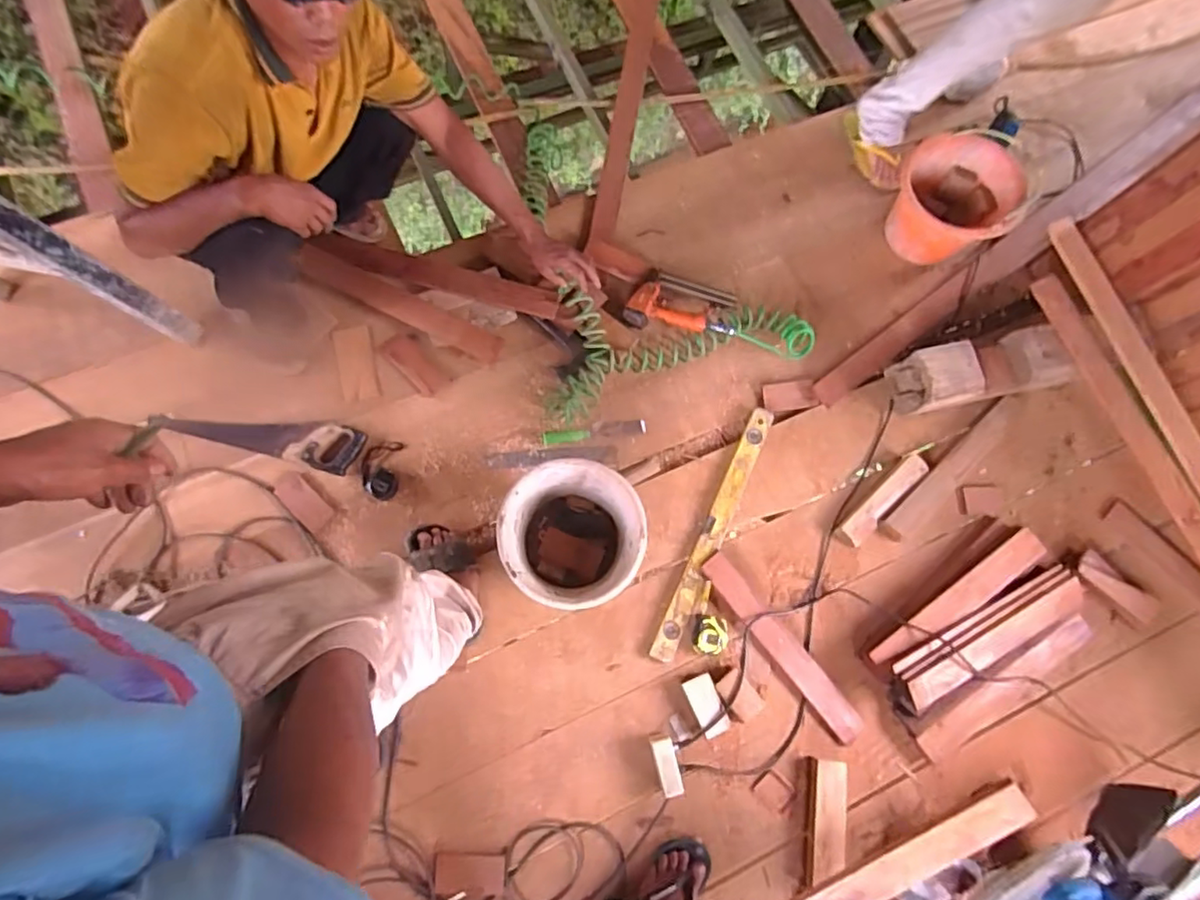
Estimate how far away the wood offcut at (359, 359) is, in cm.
139.3
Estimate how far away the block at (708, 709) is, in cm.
127.2
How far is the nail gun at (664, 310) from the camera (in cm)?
149.5
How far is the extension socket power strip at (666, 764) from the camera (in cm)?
121.1
